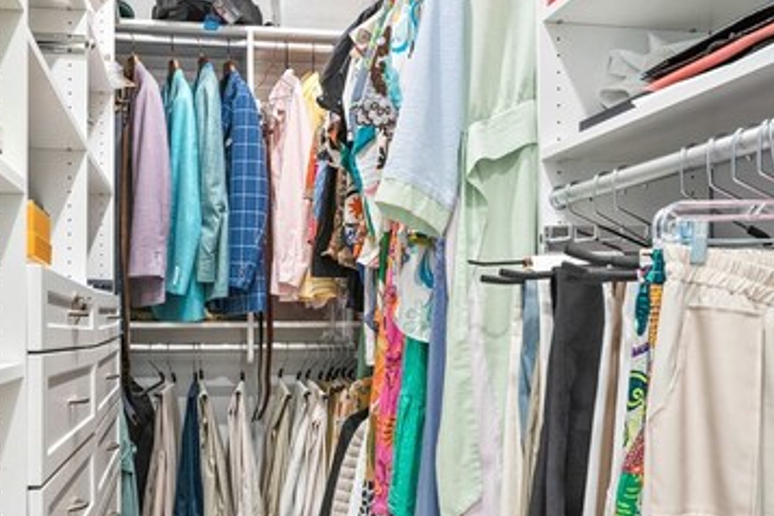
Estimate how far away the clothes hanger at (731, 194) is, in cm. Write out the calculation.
Edge pixels: (706, 163), (769, 238)
Real span ≈ 16.2 cm
Span in pixels = √((769 − 706)² + (238 − 163)²) = 98 px
Focal length ≈ 720 px
Distance = focal length × real span ÷ span in pixels = 720 × 16.2 ÷ 98 = 119.0 cm
